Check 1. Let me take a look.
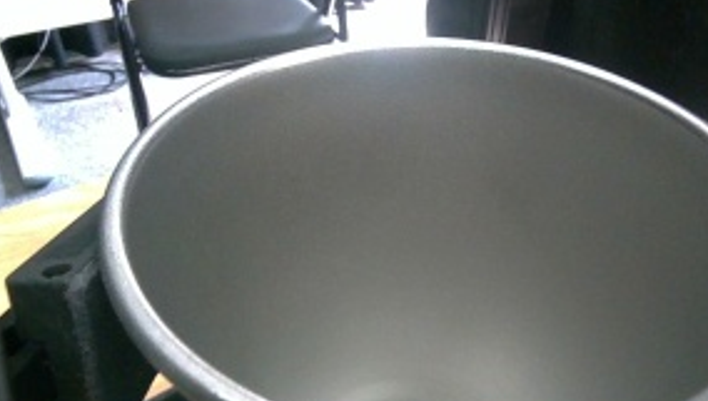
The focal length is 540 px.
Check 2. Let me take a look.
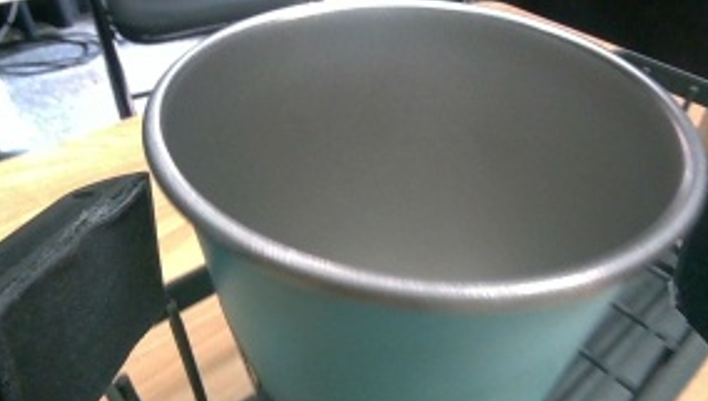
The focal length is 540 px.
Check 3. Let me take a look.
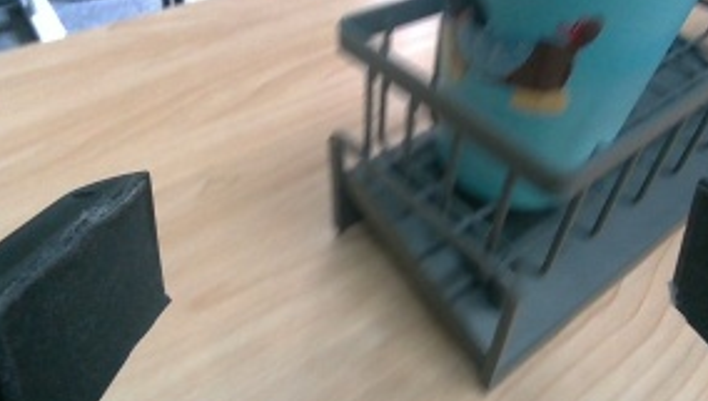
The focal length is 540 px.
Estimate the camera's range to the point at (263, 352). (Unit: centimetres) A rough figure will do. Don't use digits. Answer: Twenty-one centimetres.
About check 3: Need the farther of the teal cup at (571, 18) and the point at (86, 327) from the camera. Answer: The teal cup at (571, 18).
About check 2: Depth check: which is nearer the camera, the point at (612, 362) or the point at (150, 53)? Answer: The point at (612, 362).
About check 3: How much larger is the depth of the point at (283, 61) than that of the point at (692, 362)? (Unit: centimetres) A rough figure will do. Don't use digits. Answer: Fifteen centimetres.
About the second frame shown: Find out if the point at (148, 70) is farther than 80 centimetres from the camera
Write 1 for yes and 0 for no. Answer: 1
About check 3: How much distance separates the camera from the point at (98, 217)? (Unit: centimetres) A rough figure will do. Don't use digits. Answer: Seven centimetres.
